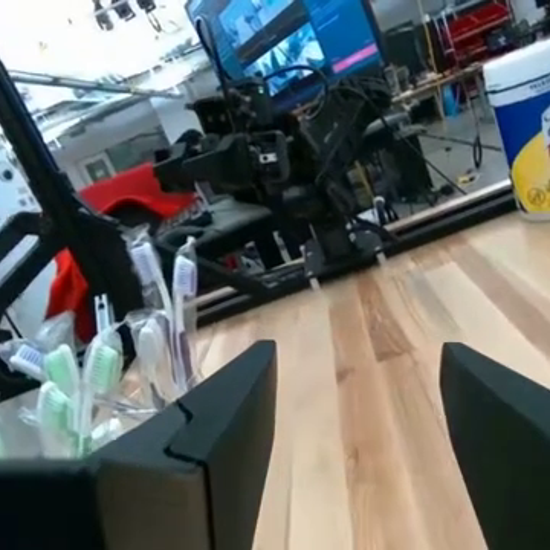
Left or right: which way must the jaws travel to line up with the toothbrush near (58, 361)?
left
